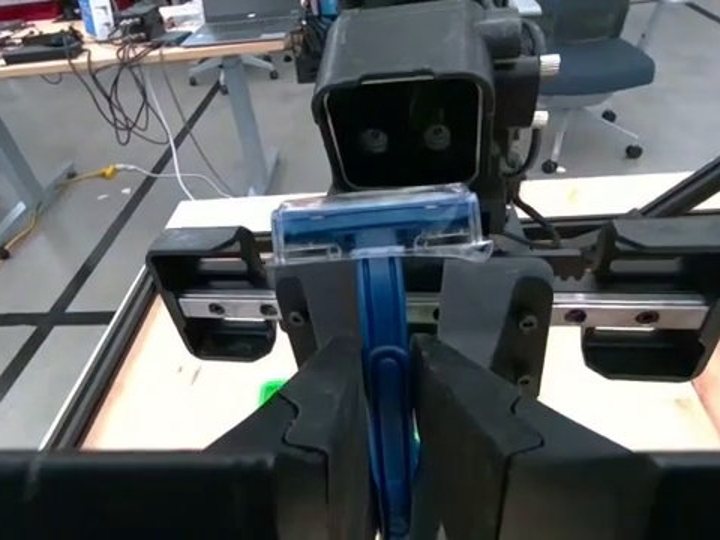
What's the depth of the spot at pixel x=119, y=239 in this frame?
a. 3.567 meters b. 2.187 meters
b
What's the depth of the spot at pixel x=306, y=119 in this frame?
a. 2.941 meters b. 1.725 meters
a
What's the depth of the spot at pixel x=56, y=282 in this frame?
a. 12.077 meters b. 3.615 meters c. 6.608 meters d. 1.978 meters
d
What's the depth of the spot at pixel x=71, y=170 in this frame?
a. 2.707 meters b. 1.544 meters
a
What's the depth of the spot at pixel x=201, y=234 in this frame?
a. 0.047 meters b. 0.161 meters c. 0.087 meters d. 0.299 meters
b
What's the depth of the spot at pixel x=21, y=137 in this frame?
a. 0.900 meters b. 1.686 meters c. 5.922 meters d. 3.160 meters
d
